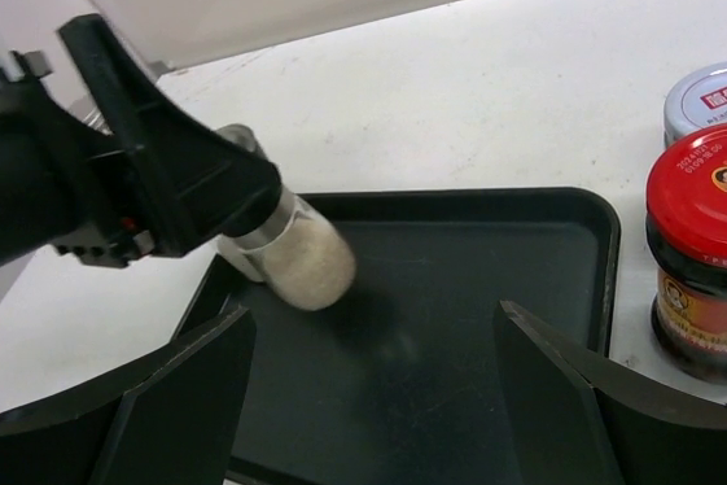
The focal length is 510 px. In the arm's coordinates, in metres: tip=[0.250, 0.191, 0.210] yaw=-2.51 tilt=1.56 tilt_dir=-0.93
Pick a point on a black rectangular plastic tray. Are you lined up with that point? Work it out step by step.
Black rectangular plastic tray: at (375, 423)
Where the gripper would land, going straight down: (523, 481)
Offset right in the image: about -0.090 m
Offset up in the image: about 0.046 m
Image right, in the arm's axes = (cos(yaw), sin(yaw)) = (cos(-2.51), sin(-2.51)) = (-0.807, -0.590)
Image up, in the arm's axes = (-sin(yaw), cos(yaw)) = (0.590, -0.807)
Move = offset right * image right + offset up * image up = -0.090 * (-0.807, -0.590) + 0.046 * (0.590, -0.807) = (0.100, 0.016) m
Target = tip + move = (0.250, 0.191) + (0.100, 0.016) = (0.350, 0.207) m
Distance to move = sqrt(0.100^2 + 0.016^2) = 0.101 m
Lined up (within 0.02 m)? 0.101 >= 0.02, so no
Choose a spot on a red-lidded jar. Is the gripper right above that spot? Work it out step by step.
Red-lidded jar: at (726, 187)
Where the gripper would land, going straight down: (523, 481)
Offset right in the image: about 0.118 m
Offset up in the image: about 0.058 m
Image right, in the arm's axes = (cos(yaw), sin(yaw)) = (cos(-2.51), sin(-2.51)) = (-0.807, -0.590)
Image up, in the arm's axes = (-sin(yaw), cos(yaw)) = (0.590, -0.807)
Move = offset right * image right + offset up * image up = 0.118 * (-0.807, -0.590) + 0.058 * (0.590, -0.807) = (-0.061, -0.116) m
Target = tip + move = (0.250, 0.191) + (-0.061, -0.116) = (0.189, 0.075) m
Distance to move = sqrt((-0.061)^2 + (-0.116)^2) = 0.131 m
Lined up (within 0.02 m)? 0.131 >= 0.02, so no
